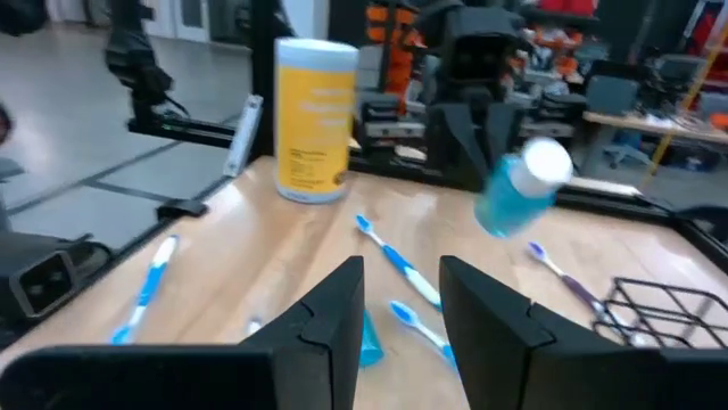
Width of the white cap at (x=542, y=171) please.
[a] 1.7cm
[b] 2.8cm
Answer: b
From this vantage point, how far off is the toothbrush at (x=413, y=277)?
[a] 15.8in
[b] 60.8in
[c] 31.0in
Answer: a
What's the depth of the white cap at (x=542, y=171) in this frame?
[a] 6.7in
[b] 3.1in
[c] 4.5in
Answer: a
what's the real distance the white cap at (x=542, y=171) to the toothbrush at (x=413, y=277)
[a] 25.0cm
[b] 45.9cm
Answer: a
